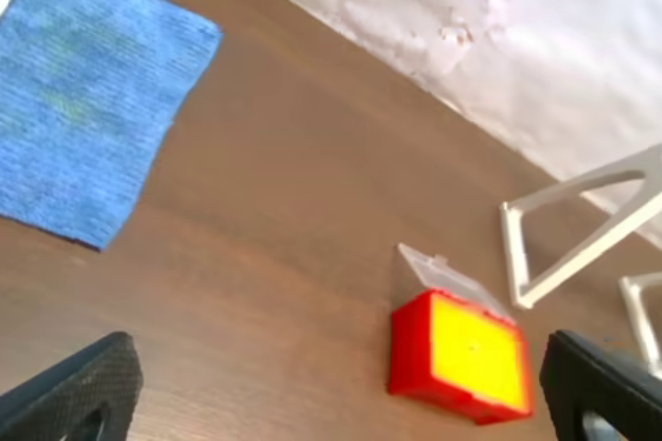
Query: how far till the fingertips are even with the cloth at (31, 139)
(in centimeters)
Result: Around 24.4 centimeters
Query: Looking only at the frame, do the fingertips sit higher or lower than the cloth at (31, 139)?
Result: Lower
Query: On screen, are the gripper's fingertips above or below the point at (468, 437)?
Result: Above
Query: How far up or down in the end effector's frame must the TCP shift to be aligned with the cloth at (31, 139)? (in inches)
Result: 1.7 inches down
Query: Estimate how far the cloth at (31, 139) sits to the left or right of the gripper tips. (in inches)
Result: 9.8 inches to the left
